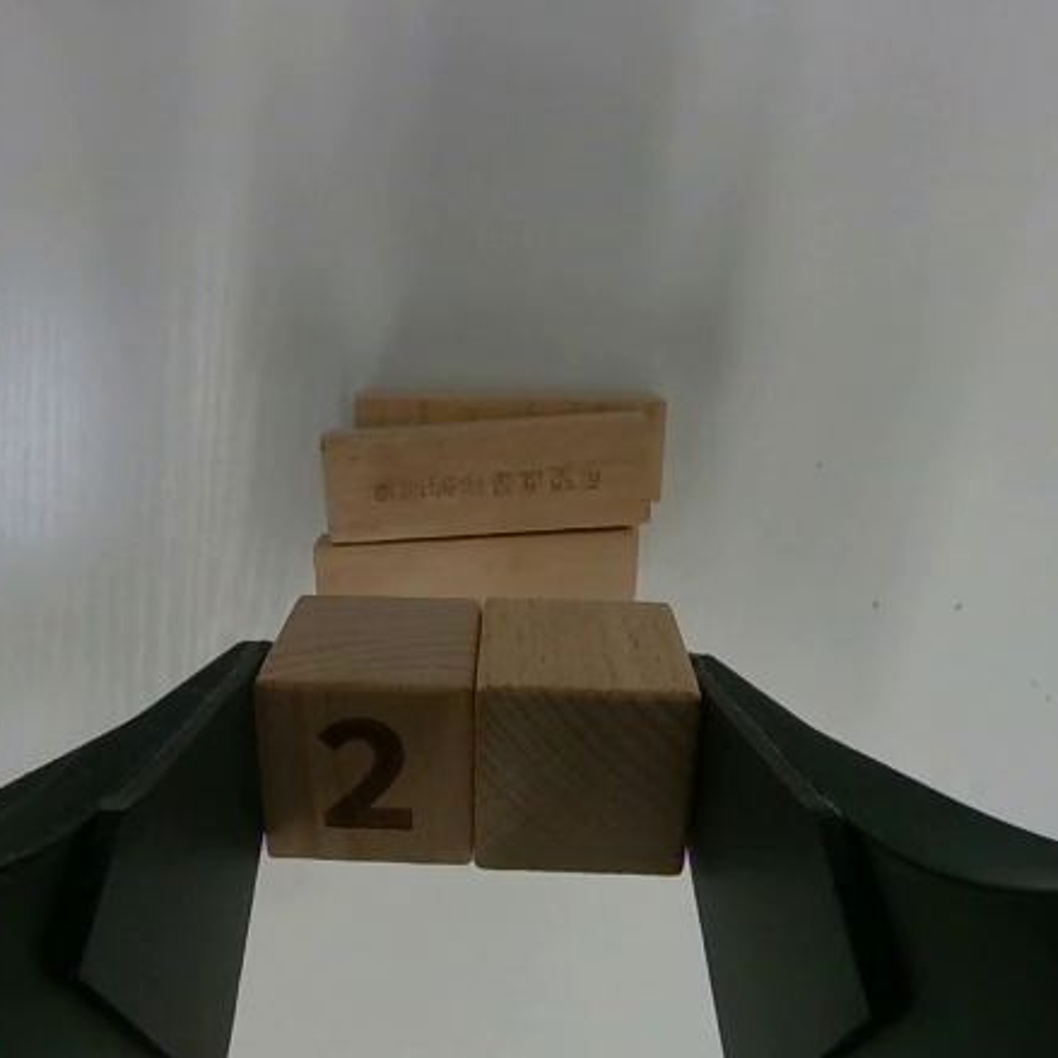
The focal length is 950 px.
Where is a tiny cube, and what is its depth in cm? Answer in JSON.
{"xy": [589, 683], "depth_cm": 13.1}
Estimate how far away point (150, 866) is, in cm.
9.3
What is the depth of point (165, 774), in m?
0.098
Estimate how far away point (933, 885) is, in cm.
6.4
